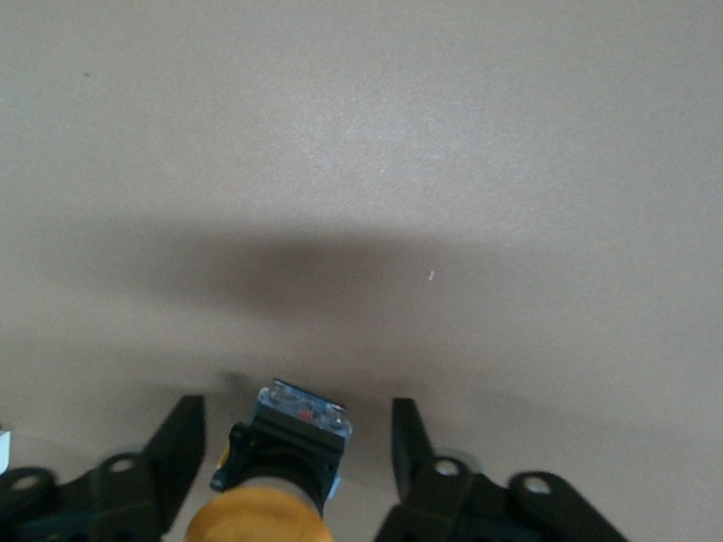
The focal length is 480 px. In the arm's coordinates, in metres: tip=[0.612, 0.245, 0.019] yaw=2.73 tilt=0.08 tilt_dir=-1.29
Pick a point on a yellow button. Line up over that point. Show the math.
Yellow button: pixel (268, 510)
Going straight down, the gripper lands at: (301, 422)
Error right in the picture ≈ -0.002 m
Error up in the picture ≈ -0.002 m
Picture right, in the arm's axes = (cos(yaw), sin(yaw)) = (cos(2.73), sin(2.73)) = (-0.916, 0.400)
Picture up, in the arm's axes = (-sin(yaw), cos(yaw)) = (-0.400, -0.916)
Move = error right × picture right + error up × picture up = -0.002 × (-0.916, 0.400) + (-0.002) × (-0.400, -0.916) = (0.003, 0.001) m
Goal = tip + move = (0.612, 0.245) + (0.003, 0.001) = (0.615, 0.246) m
Length of the move = √(0.003² + 0.001²) = 0.003 m
Lined up before the move (within 0.02 m)? 0.003 < 0.02, so yes
